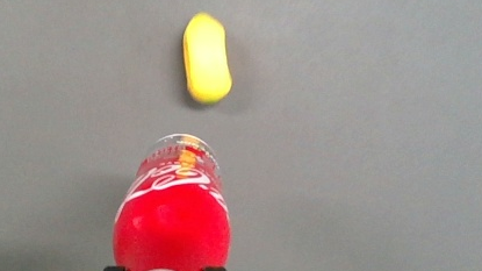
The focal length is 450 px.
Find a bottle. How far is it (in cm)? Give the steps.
Location: (172, 225)
Opposite edges: (116, 262), (222, 265)
Size in pixels = sqrt((222 - 116)^2 + (265 - 262)^2) = 106 px
Actual size ≈ 3.9 cm
Depth = focal length * actual size / size in pixels = 450 * 3.9 / 106 = 16.6 cm
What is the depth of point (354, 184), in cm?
48.3
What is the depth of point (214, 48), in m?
0.419
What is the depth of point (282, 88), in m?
0.472
